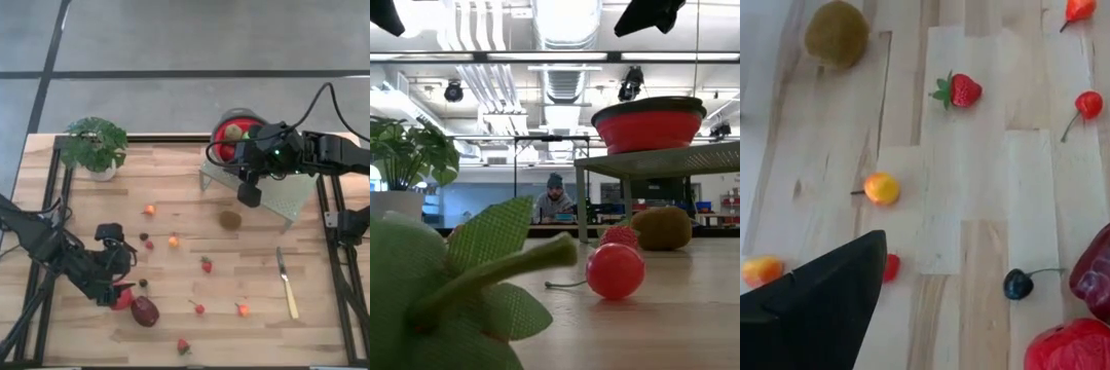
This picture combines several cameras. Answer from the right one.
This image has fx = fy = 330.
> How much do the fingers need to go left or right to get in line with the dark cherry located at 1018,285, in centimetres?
2.6 right
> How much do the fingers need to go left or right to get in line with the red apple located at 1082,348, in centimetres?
6.1 right
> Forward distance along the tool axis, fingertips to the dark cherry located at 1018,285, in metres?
0.128
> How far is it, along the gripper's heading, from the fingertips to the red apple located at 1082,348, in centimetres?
6.8
